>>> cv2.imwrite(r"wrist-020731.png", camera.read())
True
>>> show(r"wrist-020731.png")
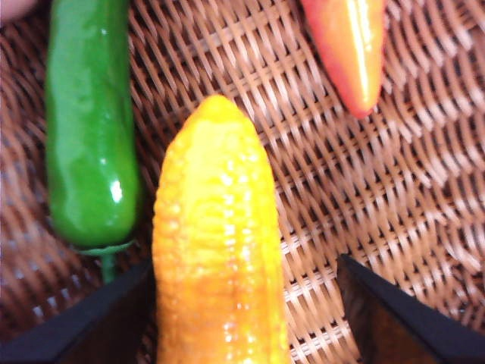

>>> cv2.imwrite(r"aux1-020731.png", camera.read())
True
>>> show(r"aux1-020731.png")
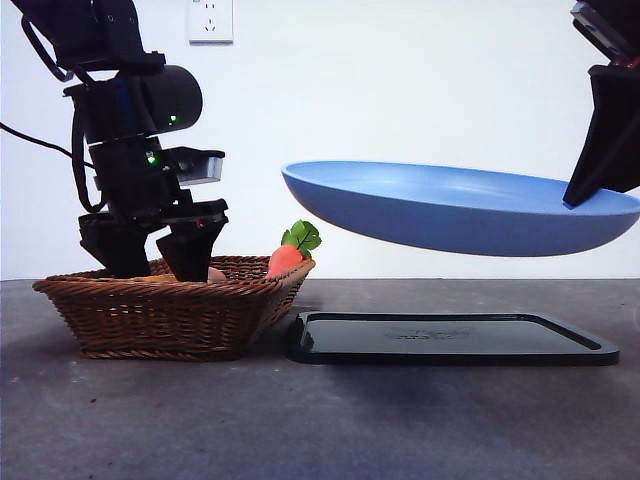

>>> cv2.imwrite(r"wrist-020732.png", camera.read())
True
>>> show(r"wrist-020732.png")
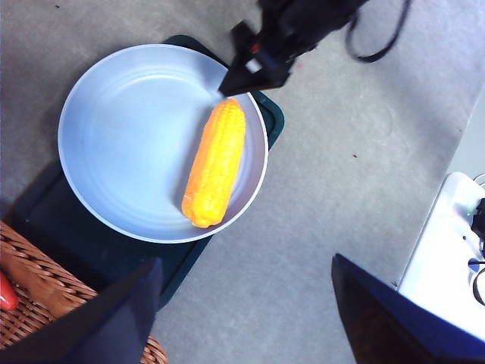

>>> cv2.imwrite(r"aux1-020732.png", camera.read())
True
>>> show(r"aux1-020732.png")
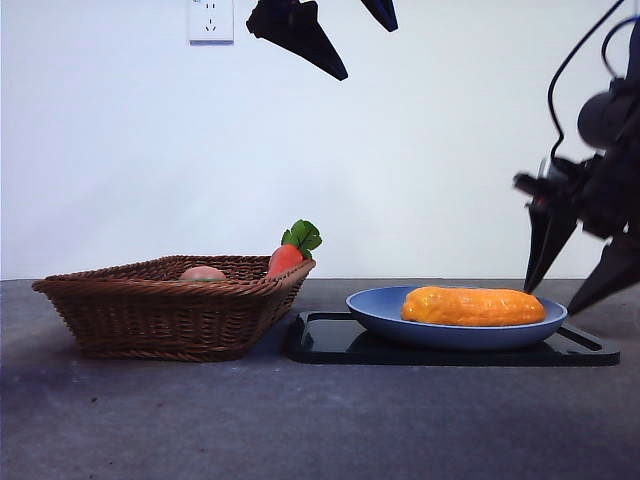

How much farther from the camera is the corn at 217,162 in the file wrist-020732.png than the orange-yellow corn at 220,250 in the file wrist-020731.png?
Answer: 241 mm
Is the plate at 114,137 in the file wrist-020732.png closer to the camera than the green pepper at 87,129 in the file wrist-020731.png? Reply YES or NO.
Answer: NO
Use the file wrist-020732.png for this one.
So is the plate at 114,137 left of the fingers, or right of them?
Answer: left
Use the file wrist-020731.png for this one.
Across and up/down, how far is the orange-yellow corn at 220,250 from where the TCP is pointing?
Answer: left by 9 mm, up by 20 mm
